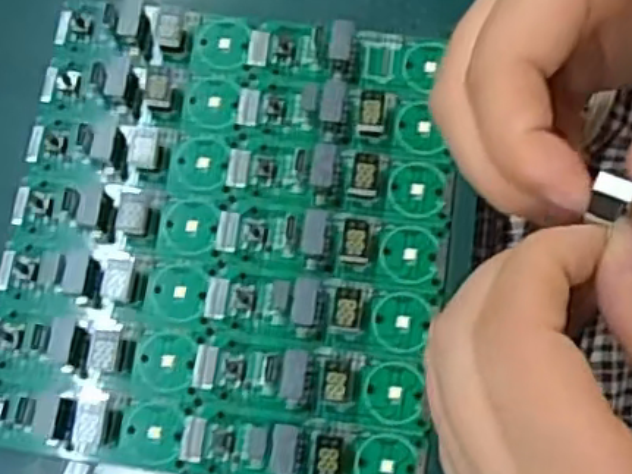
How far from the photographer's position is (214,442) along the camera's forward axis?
0.243 metres

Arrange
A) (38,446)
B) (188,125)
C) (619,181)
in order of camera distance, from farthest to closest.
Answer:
1. (188,125)
2. (38,446)
3. (619,181)

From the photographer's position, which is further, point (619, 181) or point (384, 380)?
point (384, 380)

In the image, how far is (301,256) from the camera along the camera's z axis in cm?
25.9

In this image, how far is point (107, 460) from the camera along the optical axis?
24.2cm

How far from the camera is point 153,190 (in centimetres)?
26.5

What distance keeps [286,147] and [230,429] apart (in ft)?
0.299

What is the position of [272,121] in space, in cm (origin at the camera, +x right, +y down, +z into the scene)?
(-1.4, -3.8, 27.3)

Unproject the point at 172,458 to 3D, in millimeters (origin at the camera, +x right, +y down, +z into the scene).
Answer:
(-43, 66, 242)

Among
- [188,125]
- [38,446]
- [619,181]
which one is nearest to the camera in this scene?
[619,181]

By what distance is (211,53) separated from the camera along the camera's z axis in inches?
11.04

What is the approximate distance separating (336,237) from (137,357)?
0.236ft

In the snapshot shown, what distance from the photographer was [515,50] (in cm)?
18.5

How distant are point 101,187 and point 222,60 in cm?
5.9

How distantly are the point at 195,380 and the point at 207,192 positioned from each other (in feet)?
0.197

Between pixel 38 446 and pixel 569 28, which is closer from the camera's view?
pixel 569 28

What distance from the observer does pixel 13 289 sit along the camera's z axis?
0.256m

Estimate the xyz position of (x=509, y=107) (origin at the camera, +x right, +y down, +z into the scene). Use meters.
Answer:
(0.042, -0.028, 0.185)

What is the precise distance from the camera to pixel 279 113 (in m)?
0.273

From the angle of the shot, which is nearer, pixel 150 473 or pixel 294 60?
pixel 150 473

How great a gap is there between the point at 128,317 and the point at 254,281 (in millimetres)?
40

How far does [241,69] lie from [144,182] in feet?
0.165

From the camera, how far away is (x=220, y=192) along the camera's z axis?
26.5cm
